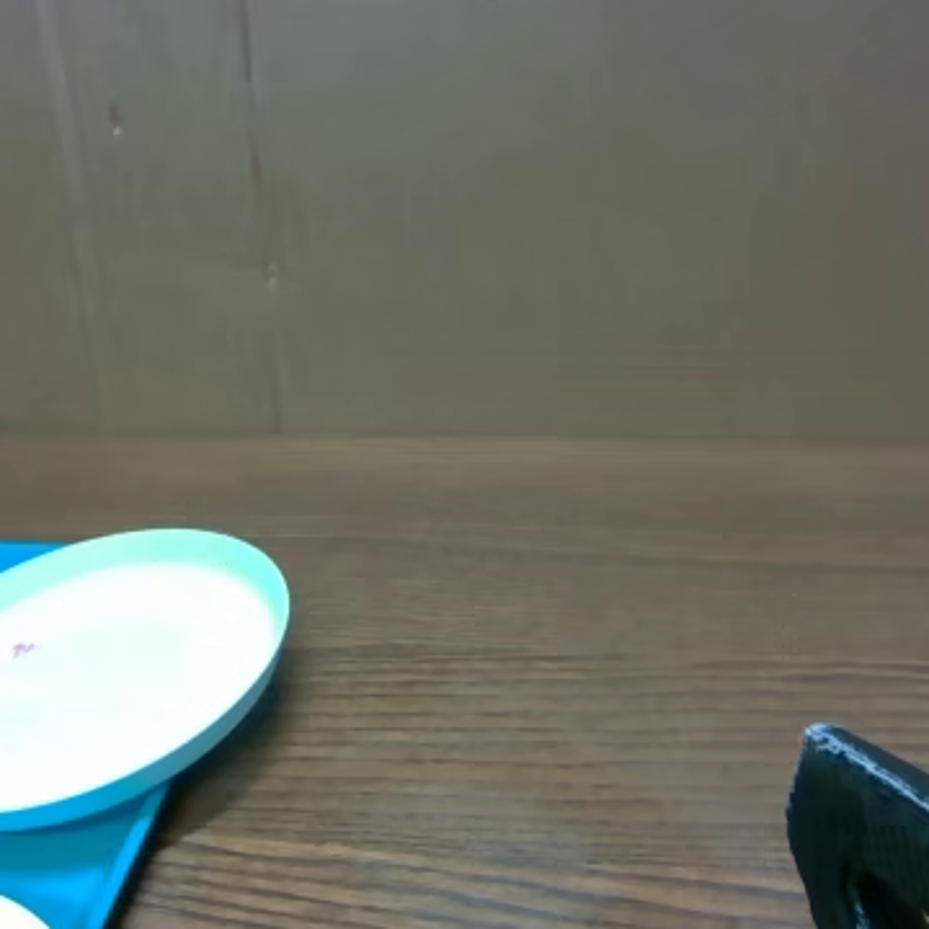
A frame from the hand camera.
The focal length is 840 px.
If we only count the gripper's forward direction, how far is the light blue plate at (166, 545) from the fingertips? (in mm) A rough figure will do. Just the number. 308
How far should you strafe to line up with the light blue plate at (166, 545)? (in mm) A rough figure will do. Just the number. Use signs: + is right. -117
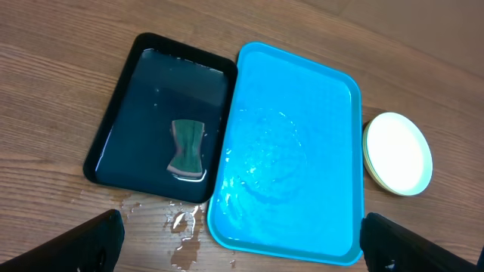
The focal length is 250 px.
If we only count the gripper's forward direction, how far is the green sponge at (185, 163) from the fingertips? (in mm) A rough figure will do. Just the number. 261
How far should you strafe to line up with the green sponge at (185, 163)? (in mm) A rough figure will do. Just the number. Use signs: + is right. -91
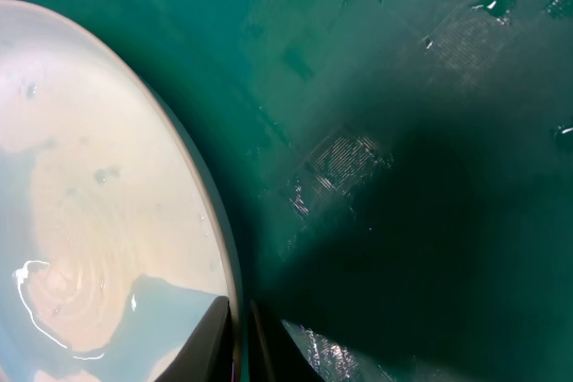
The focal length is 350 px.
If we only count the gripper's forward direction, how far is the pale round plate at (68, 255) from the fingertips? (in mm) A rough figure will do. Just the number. 41
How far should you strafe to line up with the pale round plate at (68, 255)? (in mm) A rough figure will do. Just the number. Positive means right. -68
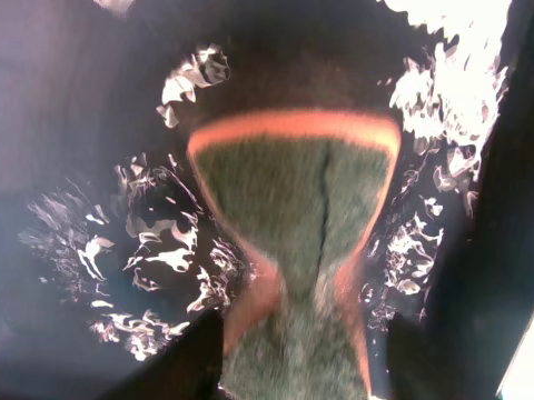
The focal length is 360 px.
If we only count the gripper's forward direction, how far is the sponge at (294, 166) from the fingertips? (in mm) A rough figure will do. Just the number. 7
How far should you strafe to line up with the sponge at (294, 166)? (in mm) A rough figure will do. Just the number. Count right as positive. -2
